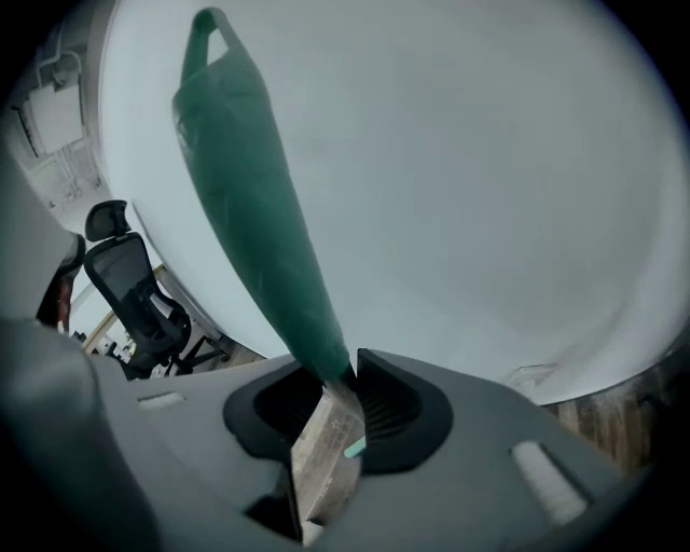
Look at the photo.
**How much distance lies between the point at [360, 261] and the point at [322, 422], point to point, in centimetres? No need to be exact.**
71

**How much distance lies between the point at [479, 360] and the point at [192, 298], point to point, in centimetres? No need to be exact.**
136

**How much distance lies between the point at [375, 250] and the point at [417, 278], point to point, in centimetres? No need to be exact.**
5

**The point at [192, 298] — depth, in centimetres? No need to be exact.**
84

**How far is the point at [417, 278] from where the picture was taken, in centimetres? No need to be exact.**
16

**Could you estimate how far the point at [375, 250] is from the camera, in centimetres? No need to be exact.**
16

